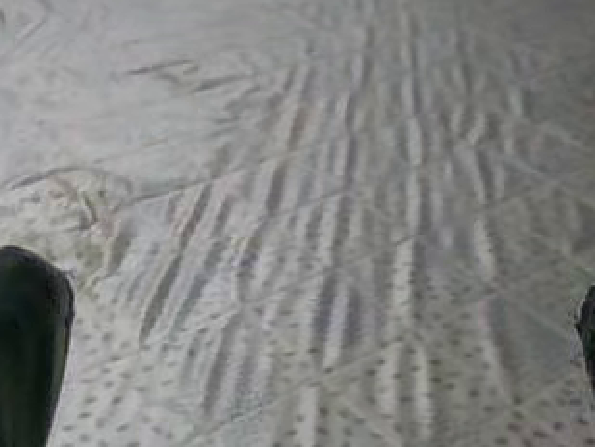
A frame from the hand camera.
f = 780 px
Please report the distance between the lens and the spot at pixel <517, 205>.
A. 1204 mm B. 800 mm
B
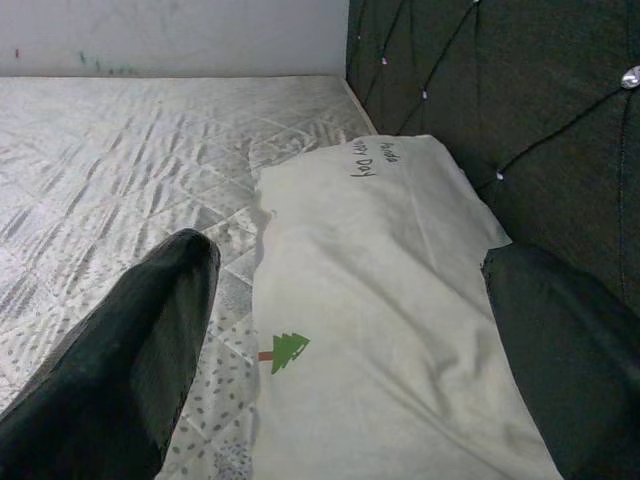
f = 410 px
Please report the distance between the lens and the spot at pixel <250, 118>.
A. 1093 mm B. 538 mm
A
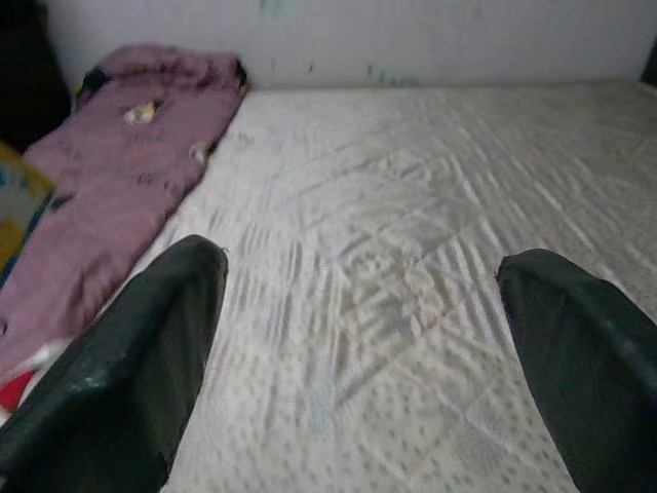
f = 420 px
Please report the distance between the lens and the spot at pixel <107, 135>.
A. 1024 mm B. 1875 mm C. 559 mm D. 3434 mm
A
